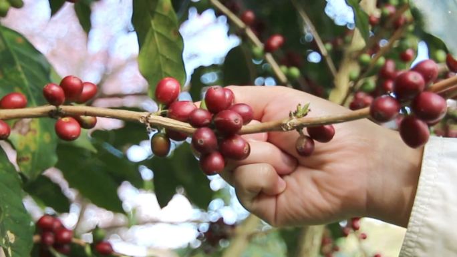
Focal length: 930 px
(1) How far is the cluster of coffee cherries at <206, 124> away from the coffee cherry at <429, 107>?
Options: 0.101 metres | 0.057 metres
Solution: 0.101 metres
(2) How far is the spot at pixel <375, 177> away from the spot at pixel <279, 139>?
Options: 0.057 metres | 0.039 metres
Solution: 0.057 metres
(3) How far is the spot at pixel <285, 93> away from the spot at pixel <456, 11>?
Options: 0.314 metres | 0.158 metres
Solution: 0.158 metres
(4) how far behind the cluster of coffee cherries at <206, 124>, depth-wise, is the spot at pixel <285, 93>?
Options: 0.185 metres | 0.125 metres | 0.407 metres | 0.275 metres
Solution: 0.125 metres
